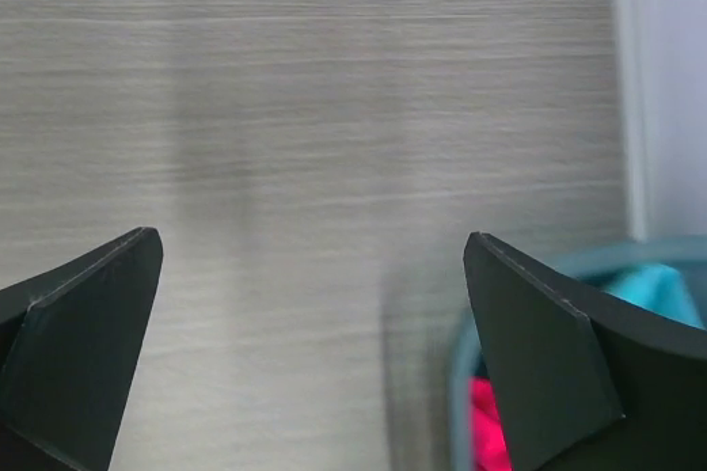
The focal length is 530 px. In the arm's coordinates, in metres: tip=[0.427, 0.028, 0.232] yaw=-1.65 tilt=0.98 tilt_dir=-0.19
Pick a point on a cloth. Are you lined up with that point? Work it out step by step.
Cloth: at (656, 288)
Going straight down, the gripper lands at: (260, 235)
Offset right in the picture: about 0.255 m
Offset up in the picture: about -0.032 m
Picture right, in the arm's axes = (cos(yaw), sin(yaw)) = (cos(-1.65), sin(-1.65)) = (-0.079, -0.997)
Picture up, in the arm's axes = (-sin(yaw), cos(yaw)) = (0.997, -0.079)
Move = offset right * picture right + offset up * picture up = 0.255 * (-0.079, -0.997) + (-0.032) * (0.997, -0.079) = (-0.052, -0.252) m
Target = tip + move = (0.427, 0.028) + (-0.052, -0.252) = (0.375, -0.224) m
Distance to move = sqrt((-0.052)^2 + (-0.252)^2) = 0.257 m
Lined up (within 0.02 m)? 0.257 >= 0.02, so no
